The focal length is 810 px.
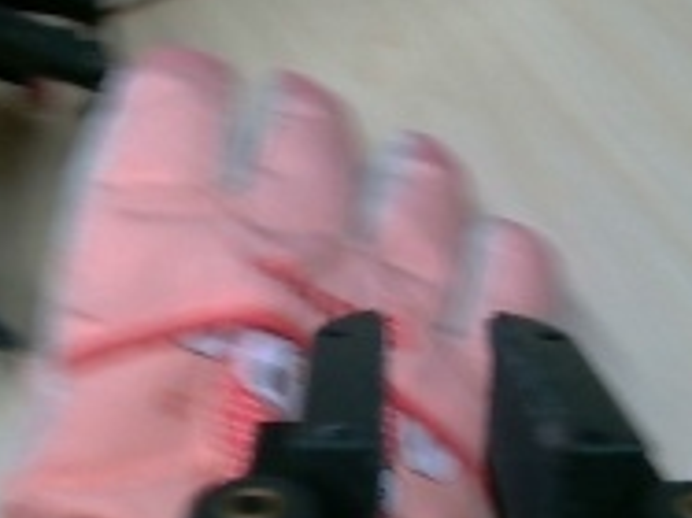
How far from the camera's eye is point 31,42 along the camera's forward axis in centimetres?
25.6

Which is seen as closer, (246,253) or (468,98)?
(246,253)

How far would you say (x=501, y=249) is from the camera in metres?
0.21

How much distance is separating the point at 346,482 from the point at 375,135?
22.4cm

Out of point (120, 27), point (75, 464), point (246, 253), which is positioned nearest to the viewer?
point (75, 464)

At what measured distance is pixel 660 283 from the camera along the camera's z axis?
0.785 ft

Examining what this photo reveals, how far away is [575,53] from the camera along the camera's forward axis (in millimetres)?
300

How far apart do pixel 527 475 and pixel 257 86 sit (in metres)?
0.25

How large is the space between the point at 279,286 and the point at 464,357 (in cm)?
4.6

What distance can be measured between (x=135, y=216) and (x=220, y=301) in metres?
0.03

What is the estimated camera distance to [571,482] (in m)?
0.07

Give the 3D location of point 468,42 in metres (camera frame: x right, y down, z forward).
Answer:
(0.046, -0.081, 0.311)

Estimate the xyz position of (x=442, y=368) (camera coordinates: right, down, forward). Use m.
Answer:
(0.022, 0.025, 0.181)

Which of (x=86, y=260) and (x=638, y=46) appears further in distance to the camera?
(x=638, y=46)

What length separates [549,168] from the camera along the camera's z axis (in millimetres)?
270

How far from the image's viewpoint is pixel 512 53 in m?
0.30

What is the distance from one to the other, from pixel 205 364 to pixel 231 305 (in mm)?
14

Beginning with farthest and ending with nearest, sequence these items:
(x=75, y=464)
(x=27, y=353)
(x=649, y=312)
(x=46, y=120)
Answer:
(x=46, y=120), (x=27, y=353), (x=649, y=312), (x=75, y=464)

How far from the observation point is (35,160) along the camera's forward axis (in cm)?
30.5

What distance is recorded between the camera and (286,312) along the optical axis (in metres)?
0.18

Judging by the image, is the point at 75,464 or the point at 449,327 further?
the point at 449,327

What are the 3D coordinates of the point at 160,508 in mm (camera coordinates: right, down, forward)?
(-36, 49, 156)
